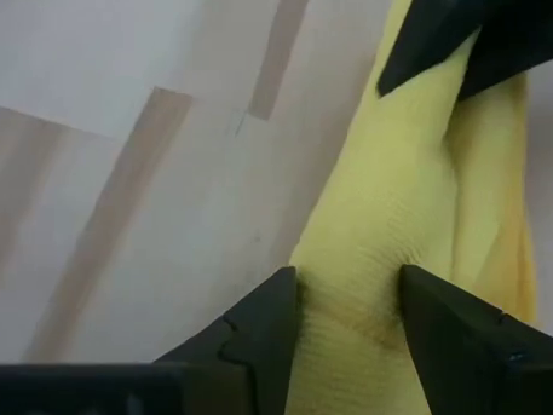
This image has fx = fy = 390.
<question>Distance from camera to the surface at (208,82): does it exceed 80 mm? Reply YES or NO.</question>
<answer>YES.</answer>
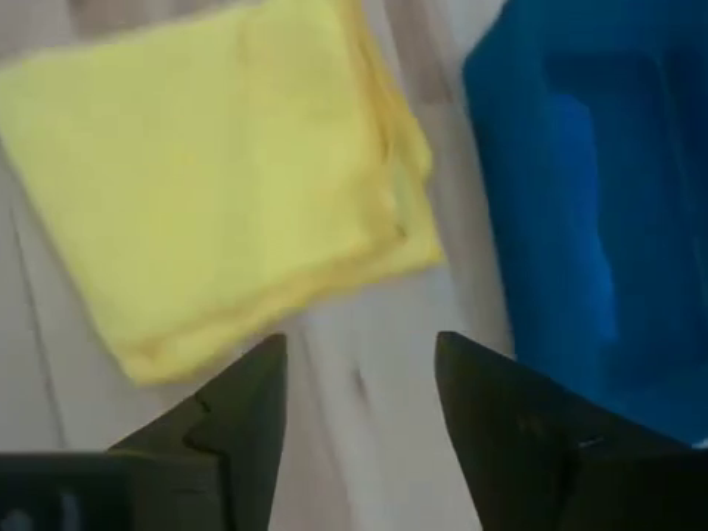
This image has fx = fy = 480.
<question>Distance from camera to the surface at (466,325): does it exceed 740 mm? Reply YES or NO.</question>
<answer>NO.</answer>
